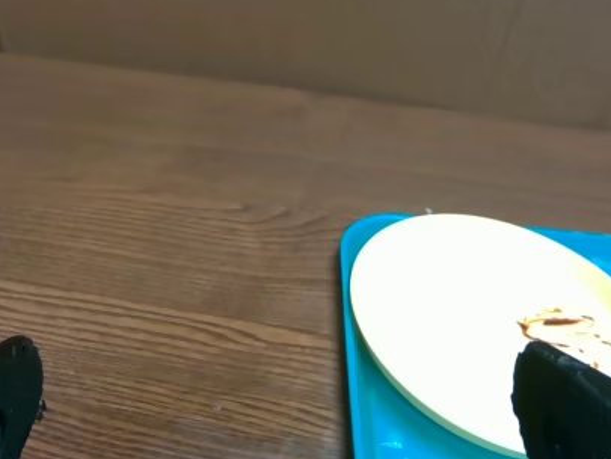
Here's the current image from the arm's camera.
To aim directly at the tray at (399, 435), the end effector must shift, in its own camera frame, down.
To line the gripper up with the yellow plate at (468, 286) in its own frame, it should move 132 millimeters right and 136 millimeters down.
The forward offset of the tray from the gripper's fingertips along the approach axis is 100 millimeters.
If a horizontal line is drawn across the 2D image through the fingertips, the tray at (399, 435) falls below it.
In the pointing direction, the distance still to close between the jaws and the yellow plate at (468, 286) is 204 millimeters.
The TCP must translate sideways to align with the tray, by 63 millimeters right.
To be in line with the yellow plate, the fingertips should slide 132 millimeters right.
